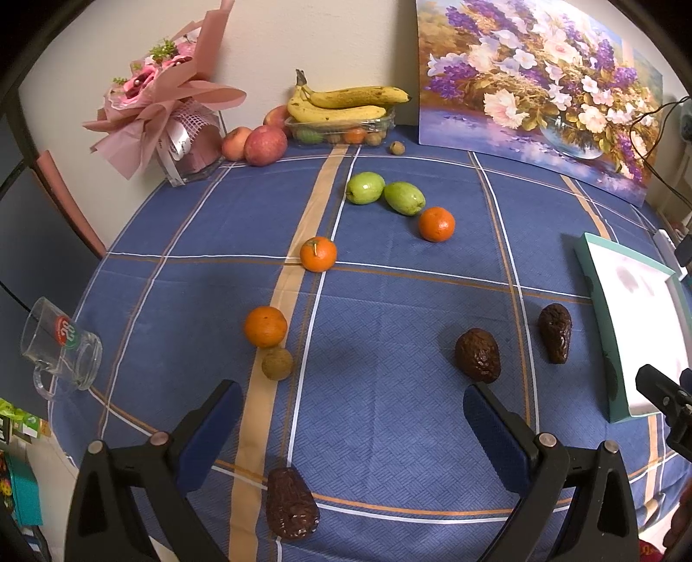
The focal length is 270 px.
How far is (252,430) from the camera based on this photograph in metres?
0.188

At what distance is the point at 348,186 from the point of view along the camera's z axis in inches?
11.68

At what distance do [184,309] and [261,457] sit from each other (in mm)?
181

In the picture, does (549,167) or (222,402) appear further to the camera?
(549,167)

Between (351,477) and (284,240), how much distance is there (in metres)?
0.249

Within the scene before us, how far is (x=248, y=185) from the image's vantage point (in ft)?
1.213

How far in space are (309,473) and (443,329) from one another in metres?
0.161

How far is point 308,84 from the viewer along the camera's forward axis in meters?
0.389

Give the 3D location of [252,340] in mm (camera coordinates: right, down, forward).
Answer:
(-81, 31, 209)

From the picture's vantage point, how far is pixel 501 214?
28.9 centimetres

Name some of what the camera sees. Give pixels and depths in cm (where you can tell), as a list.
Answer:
- desk (389, 432): 18.2 cm
- small brown round fruit (277, 364): 19.6 cm
- red apples (265, 145): 36.4 cm
- bananas (346, 104): 37.2 cm
- glass mug (61, 348)
- pink bouquet (164, 99)

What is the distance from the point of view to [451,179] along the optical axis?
1.087 feet

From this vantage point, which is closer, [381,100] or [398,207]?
[398,207]

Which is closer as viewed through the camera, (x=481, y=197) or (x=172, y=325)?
(x=172, y=325)

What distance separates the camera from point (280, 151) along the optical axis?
0.387 m

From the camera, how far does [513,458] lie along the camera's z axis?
6.1 centimetres

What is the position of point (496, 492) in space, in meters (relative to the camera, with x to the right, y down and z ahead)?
(0.113, 0.146, 0.143)

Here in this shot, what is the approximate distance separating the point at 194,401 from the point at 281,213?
9.58 inches
